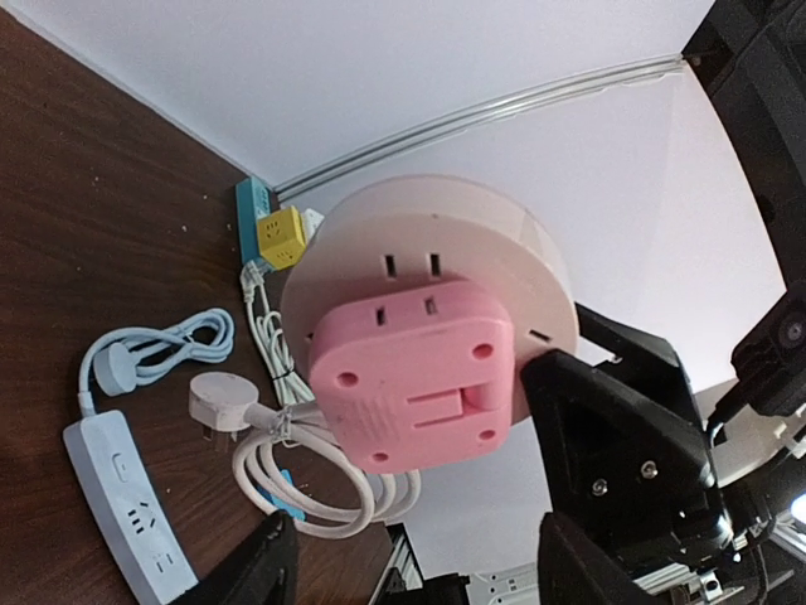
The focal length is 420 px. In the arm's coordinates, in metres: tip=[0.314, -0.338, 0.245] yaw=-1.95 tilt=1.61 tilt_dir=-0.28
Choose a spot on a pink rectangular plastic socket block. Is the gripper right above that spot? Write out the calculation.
Pink rectangular plastic socket block: pixel (412, 366)
Going straight down, the gripper lands at: (3, 573)
Gap right in the image ≈ -0.031 m (measured parallel to the ground, though from here the point appears right of the landing spot)
Gap up in the image ≈ 0.027 m
Image right, in the arm's axes = (cos(yaw), sin(yaw)) = (cos(-1.95), sin(-1.95)) = (-0.370, -0.929)
Image up, in the arm's axes = (-sin(yaw), cos(yaw)) = (0.929, -0.370)
Move = gap right × image right + gap up × image up = -0.031 × (-0.370, -0.929) + 0.027 × (0.929, -0.370) = (0.037, 0.019) m
Target = tip + move = (0.314, -0.338) + (0.037, 0.019) = (0.351, -0.319) m
Length of the move = √(0.037² + 0.019²) = 0.042 m
Lined up (within 0.02 m)? 0.042 ≥ 0.02, so no
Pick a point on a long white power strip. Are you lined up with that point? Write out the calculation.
Long white power strip: pixel (105, 456)
Going straight down, the gripper lands at: (3, 573)
Gap right in the image ≈ -0.009 m (measured parallel to the ground, though from here the point appears right of the landing spot)
Gap up in the image ≈ 0.099 m
Image right, in the arm's axes = (cos(yaw), sin(yaw)) = (cos(-1.95), sin(-1.95)) = (-0.370, -0.929)
Image up, in the arm's axes = (-sin(yaw), cos(yaw)) = (0.929, -0.370)
Move = gap right × image right + gap up × image up = -0.009 × (-0.370, -0.929) + 0.099 × (0.929, -0.370) = (0.095, -0.028) m
Target = tip + move = (0.314, -0.338) + (0.095, -0.028) = (0.409, -0.366) m
Length of the move = √(0.095² + (-0.028)²) = 0.099 m
Lined up (within 0.02 m)? 0.099 ≥ 0.02, so no
